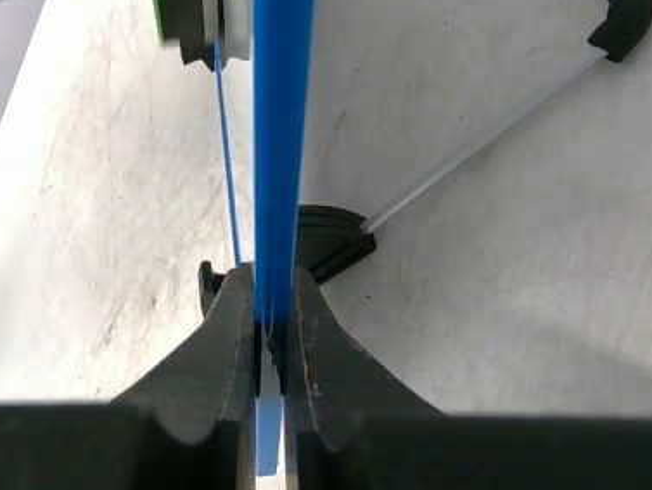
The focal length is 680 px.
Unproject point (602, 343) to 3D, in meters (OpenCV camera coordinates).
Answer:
(0.066, 0.023, 0.167)

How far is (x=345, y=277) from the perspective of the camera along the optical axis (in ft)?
0.788

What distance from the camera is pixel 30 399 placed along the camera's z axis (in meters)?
0.437

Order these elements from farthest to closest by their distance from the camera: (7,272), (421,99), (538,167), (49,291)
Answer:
1. (7,272)
2. (49,291)
3. (421,99)
4. (538,167)

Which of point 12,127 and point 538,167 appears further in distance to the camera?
point 12,127

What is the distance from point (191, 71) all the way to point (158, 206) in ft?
0.265

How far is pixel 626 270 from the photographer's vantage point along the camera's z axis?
16.7cm

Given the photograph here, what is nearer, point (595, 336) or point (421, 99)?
point (595, 336)

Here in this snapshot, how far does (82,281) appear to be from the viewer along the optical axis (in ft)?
1.383

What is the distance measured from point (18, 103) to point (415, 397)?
2.322 feet

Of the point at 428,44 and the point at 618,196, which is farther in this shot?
the point at 428,44

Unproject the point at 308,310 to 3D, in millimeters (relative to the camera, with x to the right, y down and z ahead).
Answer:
(-3, 11, 117)

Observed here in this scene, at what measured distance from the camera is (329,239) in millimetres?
231

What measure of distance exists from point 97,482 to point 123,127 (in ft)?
1.416

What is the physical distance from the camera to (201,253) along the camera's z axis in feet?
1.045

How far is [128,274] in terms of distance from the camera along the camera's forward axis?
372mm

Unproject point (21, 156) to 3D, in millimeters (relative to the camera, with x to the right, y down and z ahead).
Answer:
(-287, -83, 612)

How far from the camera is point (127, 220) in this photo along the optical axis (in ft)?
1.286

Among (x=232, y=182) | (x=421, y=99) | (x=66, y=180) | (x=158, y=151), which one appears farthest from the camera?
(x=66, y=180)

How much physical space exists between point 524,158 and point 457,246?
1.27 inches

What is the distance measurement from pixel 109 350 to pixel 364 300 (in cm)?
19.2

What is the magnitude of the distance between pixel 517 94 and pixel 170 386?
0.511 ft

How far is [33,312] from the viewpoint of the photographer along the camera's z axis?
47.4 cm
